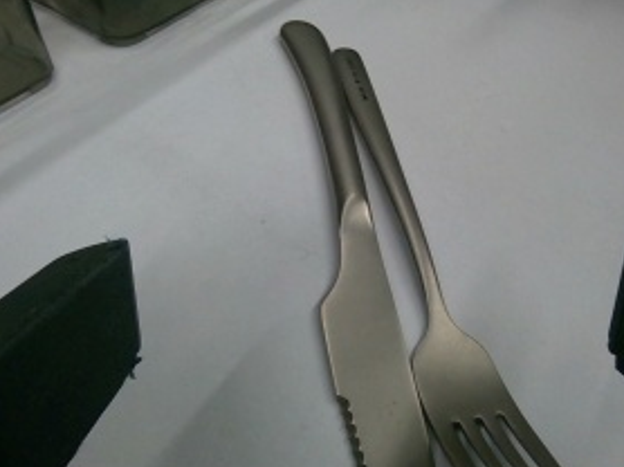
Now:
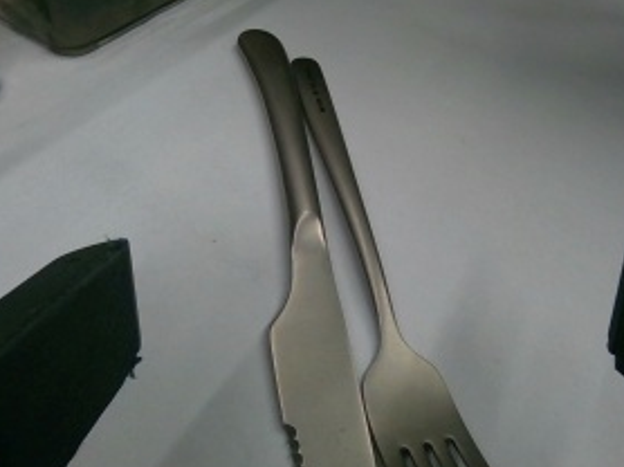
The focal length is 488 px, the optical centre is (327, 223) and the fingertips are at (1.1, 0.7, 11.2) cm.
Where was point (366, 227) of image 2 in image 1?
[412, 211]
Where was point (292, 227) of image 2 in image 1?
[340, 209]
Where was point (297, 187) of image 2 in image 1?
[343, 171]
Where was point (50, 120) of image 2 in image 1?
[103, 105]
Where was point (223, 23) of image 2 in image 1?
[264, 14]
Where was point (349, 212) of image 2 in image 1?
[394, 196]
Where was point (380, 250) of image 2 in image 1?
[426, 233]
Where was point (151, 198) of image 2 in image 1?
[201, 181]
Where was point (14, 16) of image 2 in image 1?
[68, 9]
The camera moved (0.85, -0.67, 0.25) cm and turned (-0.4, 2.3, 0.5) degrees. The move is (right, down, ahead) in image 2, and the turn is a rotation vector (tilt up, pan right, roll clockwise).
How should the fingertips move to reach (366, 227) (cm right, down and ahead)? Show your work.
In image 1: (412, 211)
Lens distortion: small
With the camera's turn undone = (412, 211) rotated by (0.4, -2.3, -0.5) degrees = (392, 207)
Disparity in x = 392 - 366 = 26 px
Pixels from centre = 392 - 327 = 65 px
Depth = (focal length * move right - pixels from centre * move ahead) / disparity = (488 * 0.85 - 65 * 0.25) / 26 = (414.8 - 16.25) / 26 = 398.55 / 26 = 15.3 cm
Right of the camera = (x - centre x) * depth / focal length = (366 - 327) * 15.3 / 488 = 1.2 cm
Down from the camera = (y - centre y) * depth / focal length = (227 - 223) * 15.3 / 488 = 0.1 cm
Offset = (right, down, depth) - fingertips = (1.2, 0.1, 15.3) - (1.1, 0.7, 11.2) = (0.1, -0.6, 4.1) cm
Between the fingers? no
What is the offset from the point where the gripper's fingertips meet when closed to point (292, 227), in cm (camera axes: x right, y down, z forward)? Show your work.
In image 1: (340, 209)
Lens distortion: small
With the camera's turn undone = (340, 209) rotated by (0.4, -2.3, -0.5) degrees = (320, 206)
Disparity in x = 320 - 292 = 28 px
Pixels from centre = 320 - 327 = -7 px
Depth = (focal length * move right - pixels from centre * move ahead) / disparity = (488 * 0.85 - (-7) * 0.25) / 28 = (414.8 - (-1.75)) / 28 = 416.55 / 28 = 14.9 cm
Right of the camera = (x - centre x) * depth / focal length = (292 - 327) * 14.9 / 488 = -1.1 cm
Down from the camera = (y - centre y) * depth / focal length = (227 - 223) * 14.9 / 488 = 0.1 cm
Offset = (right, down, depth) - fingertips = (-1.1, 0.1, 14.9) - (1.1, 0.7, 11.2) = (-2.2, -0.6, 3.7) cm
Between the fingers? no
